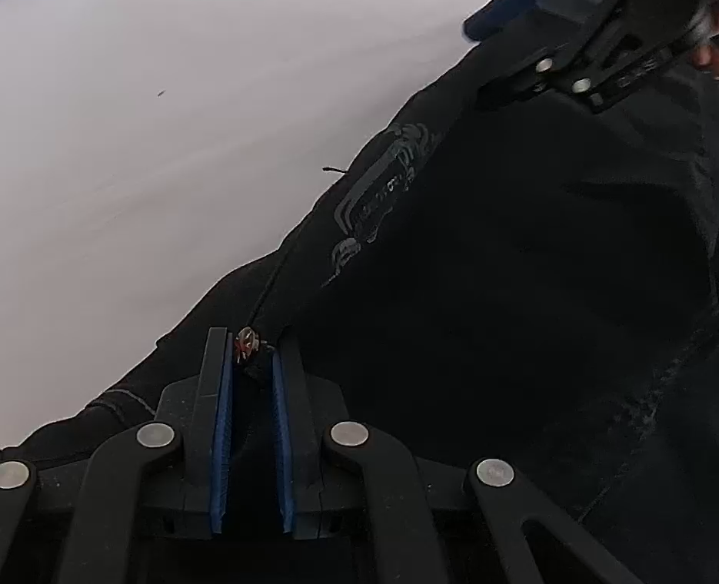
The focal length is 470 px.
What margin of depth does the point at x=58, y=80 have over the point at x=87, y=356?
The point at x=58, y=80 sits 115 millimeters further back.
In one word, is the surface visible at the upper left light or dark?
Light
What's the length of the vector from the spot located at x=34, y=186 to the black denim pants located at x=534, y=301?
About 318 millimeters.
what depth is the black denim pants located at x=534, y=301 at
Maybe 191 millimeters.
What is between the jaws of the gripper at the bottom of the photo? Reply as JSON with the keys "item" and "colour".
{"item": "garment with a metal button", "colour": "black"}
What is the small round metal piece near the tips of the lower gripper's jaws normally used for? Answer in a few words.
Fastening clothing
